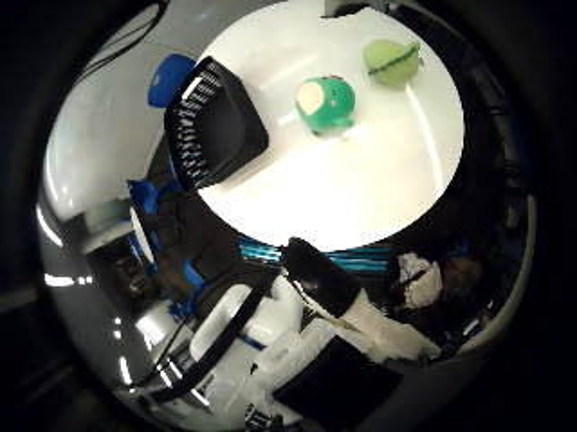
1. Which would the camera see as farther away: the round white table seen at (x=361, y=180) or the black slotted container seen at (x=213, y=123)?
The black slotted container, it's more distant.
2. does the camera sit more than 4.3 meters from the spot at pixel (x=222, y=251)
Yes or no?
No
